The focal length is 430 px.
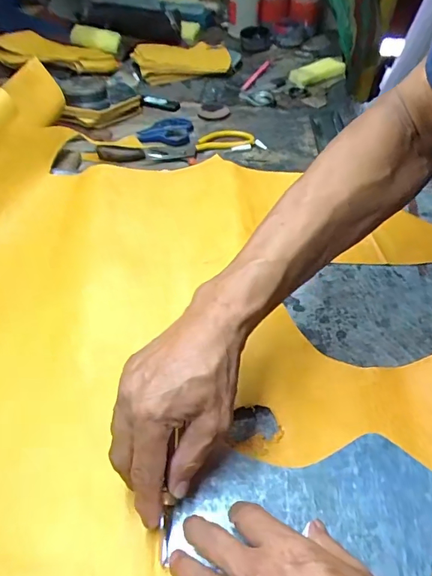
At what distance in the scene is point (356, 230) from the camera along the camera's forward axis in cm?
34.4

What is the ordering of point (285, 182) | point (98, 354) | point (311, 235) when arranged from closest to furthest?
point (311, 235), point (98, 354), point (285, 182)

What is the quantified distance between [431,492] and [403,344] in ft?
0.441

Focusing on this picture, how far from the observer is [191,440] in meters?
0.294

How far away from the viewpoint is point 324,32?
1068 millimetres

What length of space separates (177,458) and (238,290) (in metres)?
0.123

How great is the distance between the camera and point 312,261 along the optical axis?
328 millimetres

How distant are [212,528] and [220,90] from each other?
81.5cm

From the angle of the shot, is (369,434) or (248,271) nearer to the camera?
(248,271)

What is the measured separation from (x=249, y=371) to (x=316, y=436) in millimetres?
79

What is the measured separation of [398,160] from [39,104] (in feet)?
1.602

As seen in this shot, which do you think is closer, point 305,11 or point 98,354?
point 98,354

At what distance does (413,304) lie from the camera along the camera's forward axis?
44.0 cm

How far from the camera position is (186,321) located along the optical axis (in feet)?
1.040

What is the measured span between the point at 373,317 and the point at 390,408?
99mm

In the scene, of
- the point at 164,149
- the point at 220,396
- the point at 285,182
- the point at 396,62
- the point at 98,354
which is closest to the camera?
the point at 220,396

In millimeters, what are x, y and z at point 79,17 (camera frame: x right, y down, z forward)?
(-319, -631, 1010)

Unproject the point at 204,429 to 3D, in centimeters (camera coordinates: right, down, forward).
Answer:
(-0.7, 9.5, 29.1)

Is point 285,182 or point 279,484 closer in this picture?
point 279,484

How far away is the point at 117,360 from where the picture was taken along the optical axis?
42.4 centimetres

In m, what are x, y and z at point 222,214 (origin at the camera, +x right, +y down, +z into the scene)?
(0.008, -0.093, 0.545)

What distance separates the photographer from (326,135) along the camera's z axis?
2.259ft

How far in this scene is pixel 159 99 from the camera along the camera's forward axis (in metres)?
0.775
